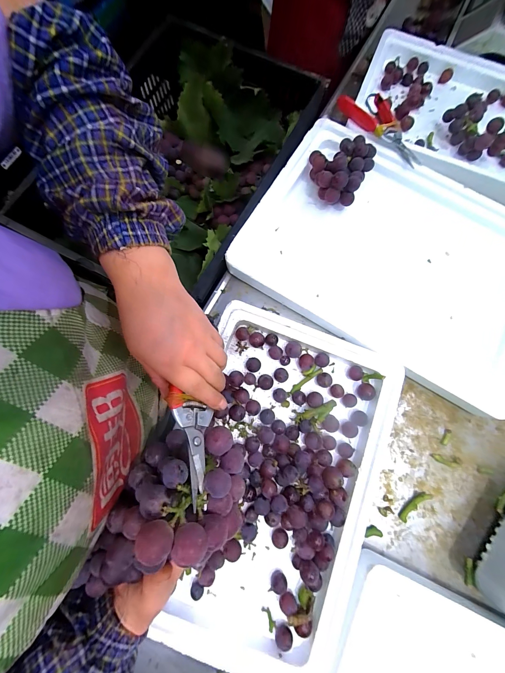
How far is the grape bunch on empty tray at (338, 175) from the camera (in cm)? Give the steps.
Opposite edges: (346, 137), (345, 207)
True span ≈ 12.7 cm
Span in pixels = √((346 - 345)² + (207 - 137)²) = 70 px
Focal length ≈ 260 px
Depth = focal length · true span / span in pixels = 260 · 12.7 / 70 = 47.2 cm
